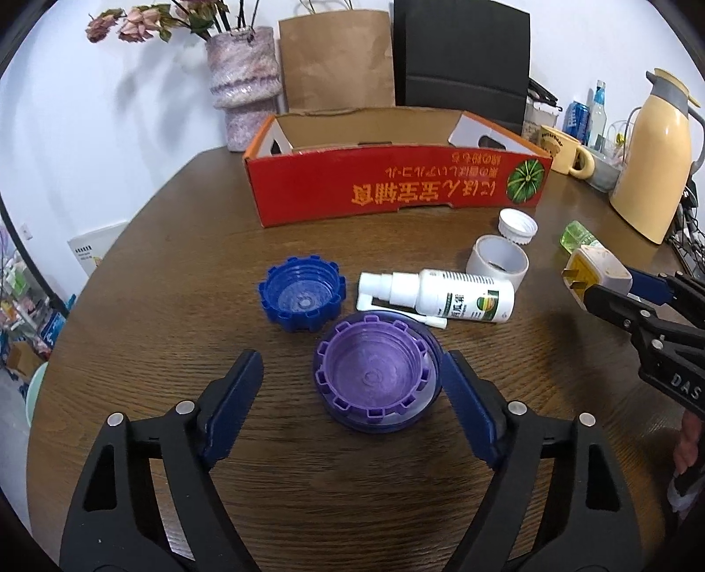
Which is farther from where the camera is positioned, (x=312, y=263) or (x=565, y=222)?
(x=565, y=222)

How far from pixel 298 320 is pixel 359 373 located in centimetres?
4.7

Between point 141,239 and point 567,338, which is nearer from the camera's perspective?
point 567,338

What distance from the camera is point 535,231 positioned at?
0.21m

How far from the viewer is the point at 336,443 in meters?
0.11

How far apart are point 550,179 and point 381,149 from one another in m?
0.36

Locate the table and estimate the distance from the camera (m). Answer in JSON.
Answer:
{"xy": [176, 264], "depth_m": 0.213}

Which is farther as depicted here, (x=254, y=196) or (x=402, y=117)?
(x=402, y=117)

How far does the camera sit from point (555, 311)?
0.16 metres

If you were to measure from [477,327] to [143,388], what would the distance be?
0.727 feet

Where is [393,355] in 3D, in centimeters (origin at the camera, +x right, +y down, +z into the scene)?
(2.1, 3.7, 12.6)

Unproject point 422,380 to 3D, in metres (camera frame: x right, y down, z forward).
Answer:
(0.033, 0.046, 0.114)

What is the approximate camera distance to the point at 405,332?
13.1 centimetres

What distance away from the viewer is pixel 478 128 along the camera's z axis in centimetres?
34.4

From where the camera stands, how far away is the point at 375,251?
0.21 meters

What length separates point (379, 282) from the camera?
0.16 m

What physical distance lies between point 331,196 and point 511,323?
0.18 m

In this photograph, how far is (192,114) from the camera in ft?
1.45
